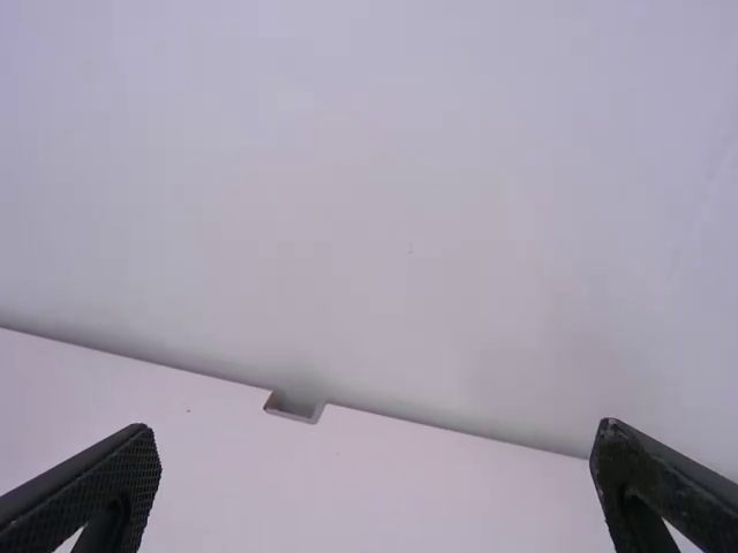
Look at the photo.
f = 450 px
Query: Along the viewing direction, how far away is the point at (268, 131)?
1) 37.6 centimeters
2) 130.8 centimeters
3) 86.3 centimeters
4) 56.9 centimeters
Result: 1
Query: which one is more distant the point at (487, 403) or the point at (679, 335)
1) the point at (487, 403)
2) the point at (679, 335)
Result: 1
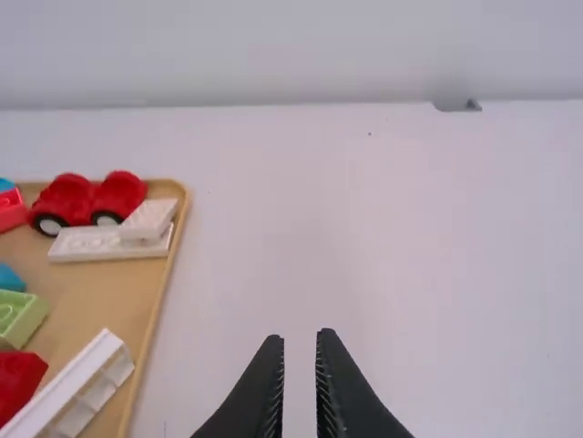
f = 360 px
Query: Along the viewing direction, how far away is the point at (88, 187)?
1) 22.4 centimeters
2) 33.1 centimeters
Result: 2
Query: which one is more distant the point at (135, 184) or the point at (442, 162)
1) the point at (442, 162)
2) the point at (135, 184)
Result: 1
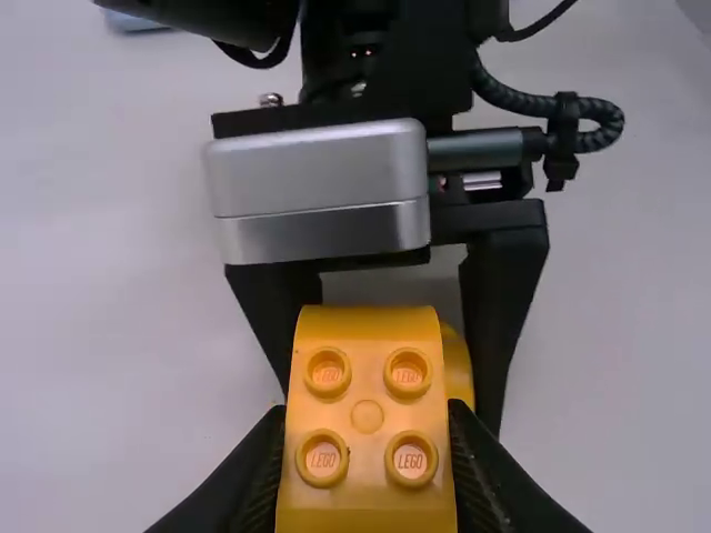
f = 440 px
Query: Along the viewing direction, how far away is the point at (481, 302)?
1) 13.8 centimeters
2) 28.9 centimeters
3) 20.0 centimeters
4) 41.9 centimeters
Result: 1
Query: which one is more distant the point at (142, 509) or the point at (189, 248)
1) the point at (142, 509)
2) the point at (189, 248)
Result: 2
